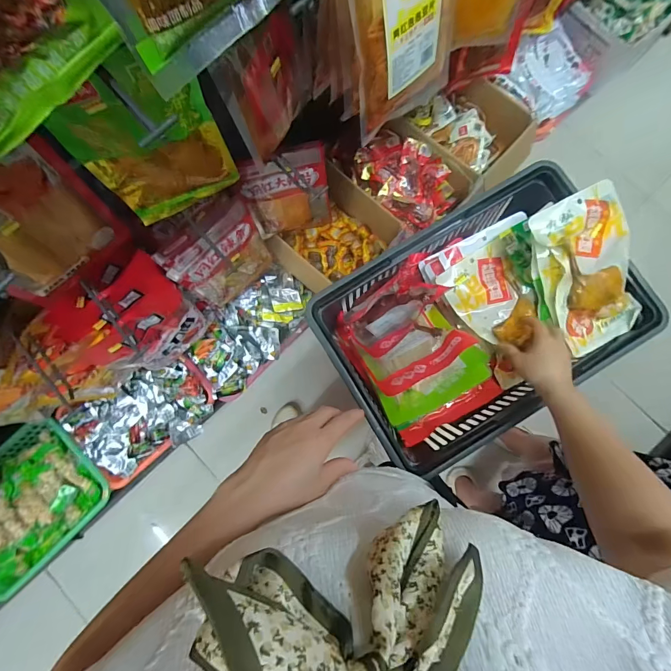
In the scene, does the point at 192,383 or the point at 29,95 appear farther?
the point at 192,383

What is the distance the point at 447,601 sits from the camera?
0.499 ft

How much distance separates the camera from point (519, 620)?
164mm

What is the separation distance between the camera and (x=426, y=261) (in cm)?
63.7

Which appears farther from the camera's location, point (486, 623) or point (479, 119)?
point (479, 119)

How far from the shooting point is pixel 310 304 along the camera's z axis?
560 millimetres

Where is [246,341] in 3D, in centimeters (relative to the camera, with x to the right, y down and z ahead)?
(-23.7, 1.5, 95.9)

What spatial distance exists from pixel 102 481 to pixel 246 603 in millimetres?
1060

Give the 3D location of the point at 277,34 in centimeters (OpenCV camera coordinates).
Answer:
(-6.8, -35.4, 42.4)

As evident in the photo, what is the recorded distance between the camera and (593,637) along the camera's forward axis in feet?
0.529

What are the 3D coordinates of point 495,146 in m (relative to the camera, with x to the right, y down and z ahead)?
(0.494, -0.583, 1.113)

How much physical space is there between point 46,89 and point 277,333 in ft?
2.274

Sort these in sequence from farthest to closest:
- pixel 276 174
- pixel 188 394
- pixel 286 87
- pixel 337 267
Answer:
pixel 337 267, pixel 188 394, pixel 276 174, pixel 286 87

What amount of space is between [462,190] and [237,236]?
68.0 centimetres

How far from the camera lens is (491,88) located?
3.319 ft

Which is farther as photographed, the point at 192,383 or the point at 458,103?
the point at 458,103

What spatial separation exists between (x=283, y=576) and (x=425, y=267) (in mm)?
549

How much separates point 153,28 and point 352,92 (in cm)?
33.2

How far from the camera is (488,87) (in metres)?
1.011

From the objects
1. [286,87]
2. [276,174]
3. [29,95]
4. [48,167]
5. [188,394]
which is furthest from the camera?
[188,394]

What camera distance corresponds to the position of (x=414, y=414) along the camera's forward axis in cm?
52.7

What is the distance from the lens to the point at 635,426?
3.864ft

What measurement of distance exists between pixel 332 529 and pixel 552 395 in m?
0.362
